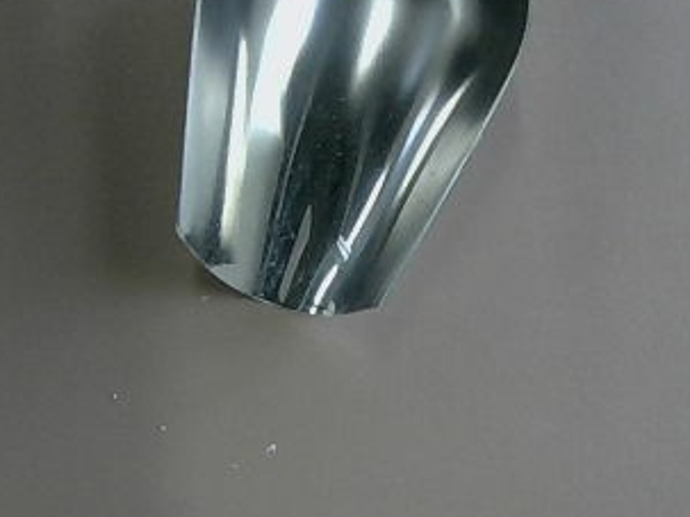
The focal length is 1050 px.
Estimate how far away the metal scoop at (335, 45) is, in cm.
31.0
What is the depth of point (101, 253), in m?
0.34
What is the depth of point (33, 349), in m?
0.34
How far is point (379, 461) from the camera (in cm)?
35.0
